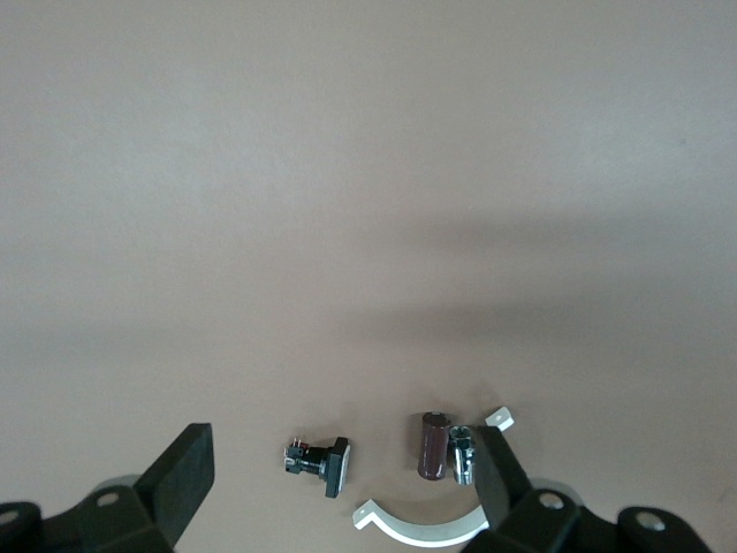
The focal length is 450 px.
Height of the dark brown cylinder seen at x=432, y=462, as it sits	1.1 in
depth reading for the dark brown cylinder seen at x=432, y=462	17.5 in
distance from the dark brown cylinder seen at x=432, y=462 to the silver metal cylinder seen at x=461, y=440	1.4 in
